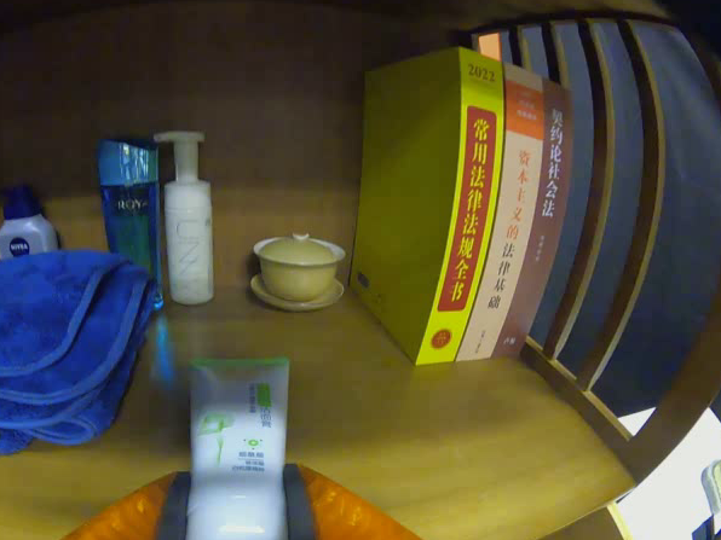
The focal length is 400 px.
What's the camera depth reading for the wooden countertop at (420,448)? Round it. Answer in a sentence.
From the lens, the wooden countertop at (420,448) is about 0.22 m away.
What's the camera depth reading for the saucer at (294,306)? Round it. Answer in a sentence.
From the lens, the saucer at (294,306) is about 0.37 m away.
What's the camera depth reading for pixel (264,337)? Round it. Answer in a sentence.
From the lens, pixel (264,337) is about 0.32 m away.
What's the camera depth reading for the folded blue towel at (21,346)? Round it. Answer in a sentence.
From the lens, the folded blue towel at (21,346) is about 0.15 m away.
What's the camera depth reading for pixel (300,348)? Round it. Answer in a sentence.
From the lens, pixel (300,348) is about 0.31 m away.
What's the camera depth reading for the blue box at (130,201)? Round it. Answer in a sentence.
From the lens, the blue box at (130,201) is about 0.29 m away.
